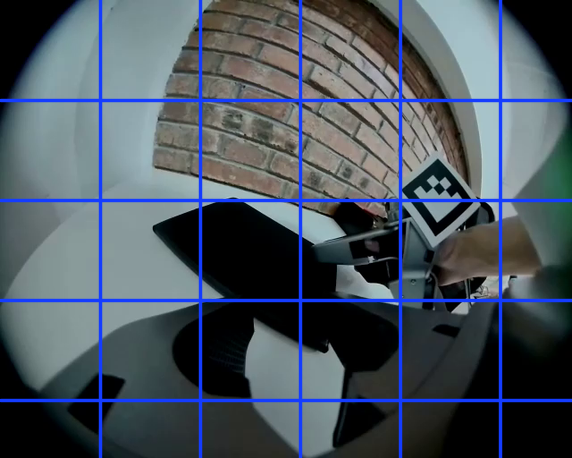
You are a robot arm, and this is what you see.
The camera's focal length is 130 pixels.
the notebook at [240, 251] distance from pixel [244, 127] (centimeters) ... 27.1
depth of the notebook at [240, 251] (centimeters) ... 13.6
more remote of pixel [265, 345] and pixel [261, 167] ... pixel [261, 167]
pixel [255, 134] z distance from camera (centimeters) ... 26.3
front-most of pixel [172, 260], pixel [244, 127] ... pixel [172, 260]
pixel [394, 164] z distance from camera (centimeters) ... 36.8
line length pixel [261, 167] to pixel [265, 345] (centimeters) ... 32.9
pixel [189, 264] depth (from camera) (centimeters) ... 11.8
